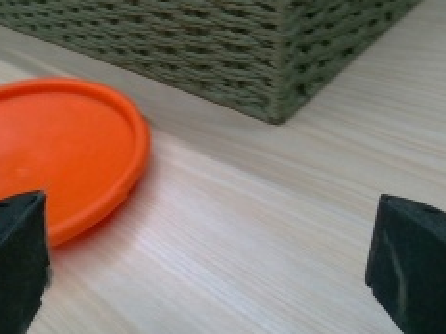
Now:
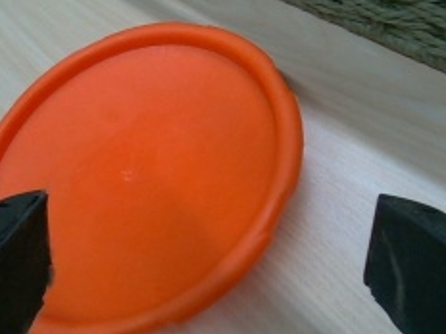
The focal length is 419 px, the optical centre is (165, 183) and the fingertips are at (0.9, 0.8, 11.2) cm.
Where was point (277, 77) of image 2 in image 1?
[138, 113]
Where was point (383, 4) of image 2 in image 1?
[198, 69]
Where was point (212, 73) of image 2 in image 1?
[92, 109]
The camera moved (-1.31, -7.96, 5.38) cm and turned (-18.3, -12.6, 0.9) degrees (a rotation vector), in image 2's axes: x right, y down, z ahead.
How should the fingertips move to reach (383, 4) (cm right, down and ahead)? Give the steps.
Same point in image 1: (198, 69)
Lens distortion: small
With the camera's turn undone = (198, 69) rotated by (18.3, 12.6, -0.9) degrees = (305, -107)
Disparity in y = -107 − 4 = -111 px
Pixels from centre = -107 − 183 = -290 px
Depth = (focal length × move down − pixels from centre × move ahead) / disparity = (419 × (-7.96) − (-290) × 5.38) / (-111) = (-3335.24 − (-1560.2)) / (-111) = -1775.04 / (-111) = 16.0 cm
Right of the camera = (x − centre x) × depth / focal length = (383 − 165) × 16.0 / 419 = 8.3 cm
Down from the camera = (y − centre y) × depth / focal length = (4 − 183) × 16.0 / 419 = -6.8 cm
Offset = (right, down, depth) − fingertips = (8.3, -6.8, 16.0) − (0.9, 0.8, 11.2) = (7.4, -7.6, 4.8) cm
Would closing now pinch that exact spot? no
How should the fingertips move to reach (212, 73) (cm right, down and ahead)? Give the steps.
Same point in image 1: (92, 109)
Lens distortion: small
With the camera's turn undone = (92, 109) rotated by (18.3, 12.6, -0.9) degrees = (180, -40)
Disparity in y = -40 − 73 = -113 px
Pixels from centre = -40 − 183 = -223 px
Depth = (focal length × move down − pixels from centre × move ahead) / disparity = (419 × (-7.96) − (-223) × 5.38) / (-113) = (-3335.24 − (-1199.74)) / (-113) = -2135.5 / (-113) = 18.9 cm
Right of the camera = (x − centre x) × depth / focal length = (212 − 165) × 18.9 / 419 = 2.1 cm
Down from the camera = (y − centre y) × depth / focal length = (73 − 183) × 18.9 / 419 = -5.0 cm
Offset = (right, down, depth) − fingertips = (2.1, -5.0, 18.9) − (0.9, 0.8, 11.2) = (1.2, -5.8, 7.7) cm
Would closing now pinch that exact spot? no
